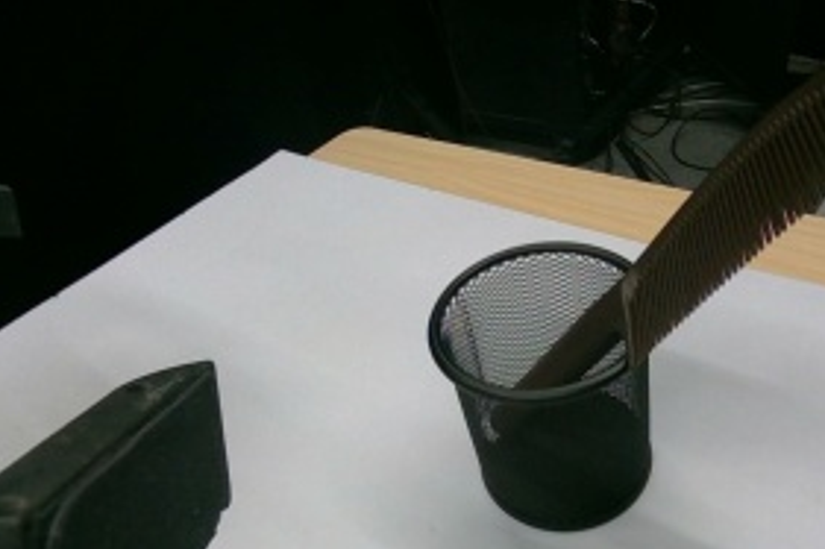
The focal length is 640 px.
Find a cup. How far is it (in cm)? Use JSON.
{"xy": [562, 438], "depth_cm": 24.1}
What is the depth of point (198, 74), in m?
1.265
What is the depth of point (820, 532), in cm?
26.6
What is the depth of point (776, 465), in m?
0.291
